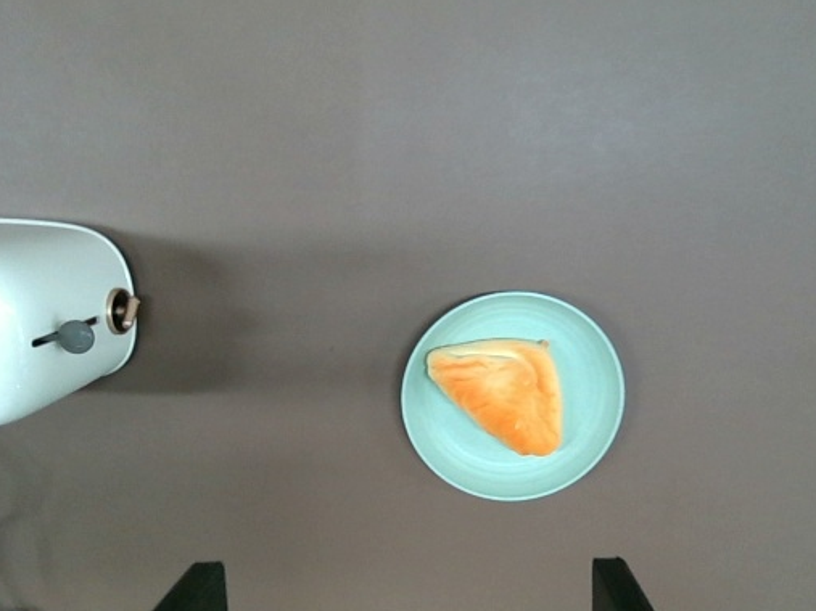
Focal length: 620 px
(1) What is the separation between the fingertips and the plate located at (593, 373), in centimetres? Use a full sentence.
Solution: The gap between the jaw tips and the plate located at (593, 373) is about 43.1 cm.
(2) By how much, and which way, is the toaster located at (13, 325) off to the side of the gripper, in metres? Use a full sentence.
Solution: The sideways correction needed to align the end effector with the toaster located at (13, 325) is 0.282 m left.
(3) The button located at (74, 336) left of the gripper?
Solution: yep
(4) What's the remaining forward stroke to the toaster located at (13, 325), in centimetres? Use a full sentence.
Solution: In the pointing direction, the distance still to close between the jaws and the toaster located at (13, 325) is 25.4 cm.
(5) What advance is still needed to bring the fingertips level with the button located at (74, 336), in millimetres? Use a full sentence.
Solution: The axial distance from the jaws to the button located at (74, 336) is 282 mm.
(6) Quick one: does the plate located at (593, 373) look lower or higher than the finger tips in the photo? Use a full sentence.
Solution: In the photo, the plate located at (593, 373) appears higher than the finger tips.
